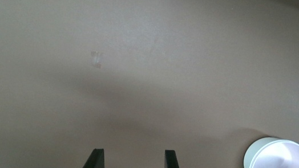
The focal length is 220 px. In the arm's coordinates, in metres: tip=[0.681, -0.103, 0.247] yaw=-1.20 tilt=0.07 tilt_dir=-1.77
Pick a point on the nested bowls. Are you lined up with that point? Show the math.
Nested bowls: pixel (277, 166)
Where the gripper would land: (134, 93)
Gap right in the image ~ 0.281 m
Gap up in the image ~ -0.154 m
Image right, in the arm's axes = (cos(yaw), sin(yaw)) = (cos(-1.20), sin(-1.20)) = (0.362, -0.932)
Image up, in the arm's axes = (-sin(yaw), cos(yaw)) = (0.932, 0.362)
Move = gap right * image right + gap up * image up = 0.281 * (0.362, -0.932) + (-0.154) * (0.932, 0.362) = (-0.042, -0.318) m
Goal = tip + move = (0.681, -0.103) + (-0.042, -0.318) = (0.639, -0.421) m
Length of the move = sqrt((-0.042)**2 + (-0.318)**2) = 0.321 m
Lined up (within 0.02 m)? 0.321 >= 0.02, so no
